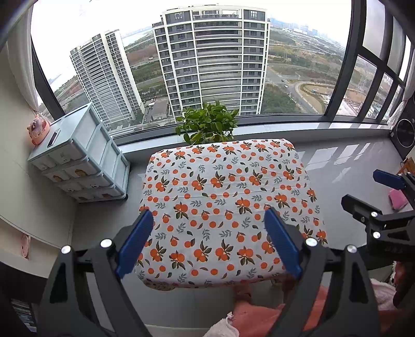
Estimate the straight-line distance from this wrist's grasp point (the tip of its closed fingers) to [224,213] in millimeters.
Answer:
383

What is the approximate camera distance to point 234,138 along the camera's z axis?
53.22 inches

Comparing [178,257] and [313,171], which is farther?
[313,171]

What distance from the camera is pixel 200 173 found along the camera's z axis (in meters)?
0.59

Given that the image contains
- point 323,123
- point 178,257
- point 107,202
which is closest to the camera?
point 178,257

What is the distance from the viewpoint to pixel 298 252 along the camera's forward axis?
0.07m

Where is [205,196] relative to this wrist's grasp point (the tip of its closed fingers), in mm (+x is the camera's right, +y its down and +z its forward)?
(-9, 58, 401)

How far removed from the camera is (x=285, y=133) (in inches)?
53.91

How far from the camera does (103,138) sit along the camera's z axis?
3.317 ft

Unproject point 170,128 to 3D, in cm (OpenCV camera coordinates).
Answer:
(-34.0, -36.3, 138.2)

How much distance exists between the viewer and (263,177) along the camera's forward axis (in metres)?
0.56

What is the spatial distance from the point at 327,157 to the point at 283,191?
133.6 centimetres

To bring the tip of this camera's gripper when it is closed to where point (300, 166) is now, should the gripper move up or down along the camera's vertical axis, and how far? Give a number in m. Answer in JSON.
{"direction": "up", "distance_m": 0.042}

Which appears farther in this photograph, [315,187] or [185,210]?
[315,187]

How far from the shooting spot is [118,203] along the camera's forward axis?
1224 mm

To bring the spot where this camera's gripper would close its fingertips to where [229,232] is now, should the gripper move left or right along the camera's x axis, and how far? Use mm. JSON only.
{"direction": "right", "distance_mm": 66}

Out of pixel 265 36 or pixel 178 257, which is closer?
pixel 178 257

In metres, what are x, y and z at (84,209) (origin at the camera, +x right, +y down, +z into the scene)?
(-1.239, 0.403, 1.194)

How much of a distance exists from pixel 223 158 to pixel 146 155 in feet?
3.17

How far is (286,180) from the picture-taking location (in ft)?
1.79

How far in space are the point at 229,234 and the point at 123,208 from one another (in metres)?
1.10

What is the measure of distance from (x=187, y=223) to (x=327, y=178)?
56.21 inches

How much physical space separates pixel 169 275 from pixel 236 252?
0.709 feet

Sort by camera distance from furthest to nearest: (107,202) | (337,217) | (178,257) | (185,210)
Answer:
(107,202) → (337,217) → (185,210) → (178,257)

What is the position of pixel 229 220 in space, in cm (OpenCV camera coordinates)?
(6.4, 16.4, 47.9)

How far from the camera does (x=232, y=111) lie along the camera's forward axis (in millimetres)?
1208

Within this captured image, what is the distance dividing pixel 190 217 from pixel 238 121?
112.9 cm
